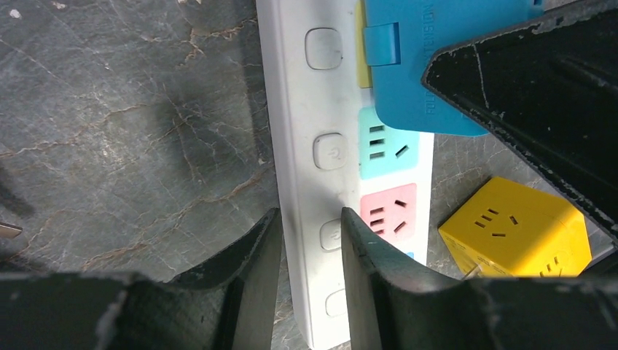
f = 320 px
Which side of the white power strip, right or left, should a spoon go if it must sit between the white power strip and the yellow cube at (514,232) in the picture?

right

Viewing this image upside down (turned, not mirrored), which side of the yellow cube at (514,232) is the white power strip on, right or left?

right

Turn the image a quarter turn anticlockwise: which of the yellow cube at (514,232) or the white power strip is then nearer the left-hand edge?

the white power strip

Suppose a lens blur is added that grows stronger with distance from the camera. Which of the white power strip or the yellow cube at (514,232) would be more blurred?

the yellow cube

